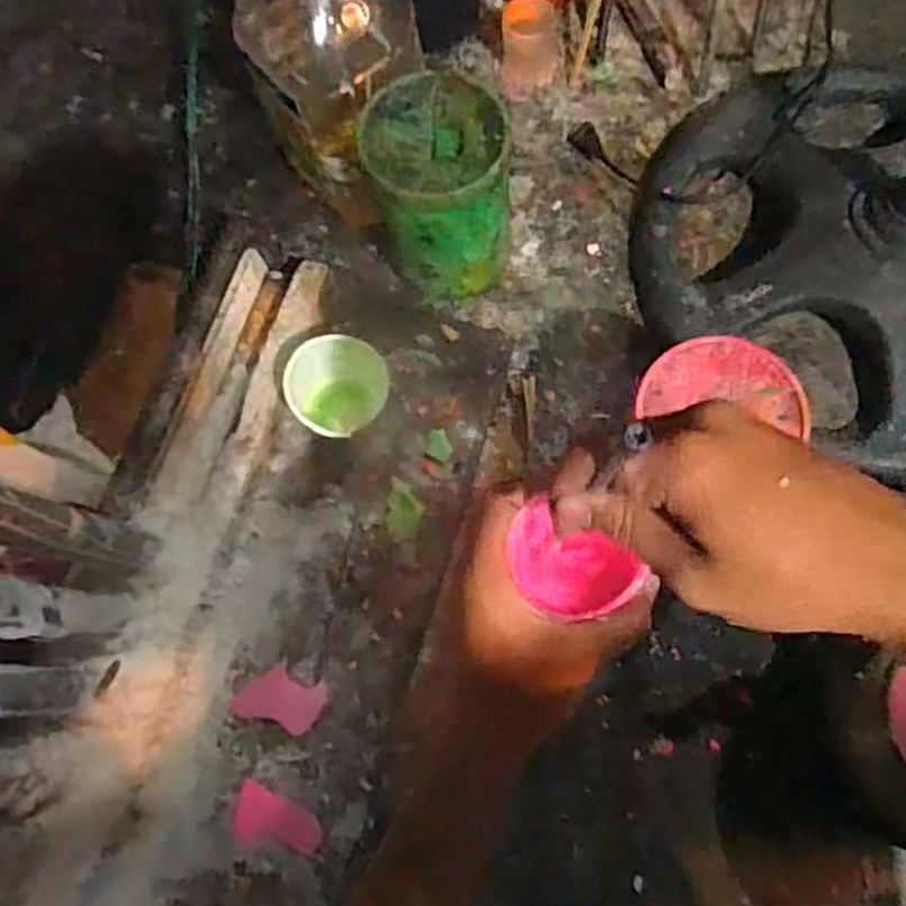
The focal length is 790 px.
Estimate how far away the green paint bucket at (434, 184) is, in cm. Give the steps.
Edges: (432, 67), (437, 301)
Physical size ≈ 23.1 cm
Size in the image = √((437 − 432)² + (301 − 67)²) = 234 px
Distance from the camera = focal length × physical size ÷ size in the image = 790 × 23.1 ÷ 234 = 78.0 cm
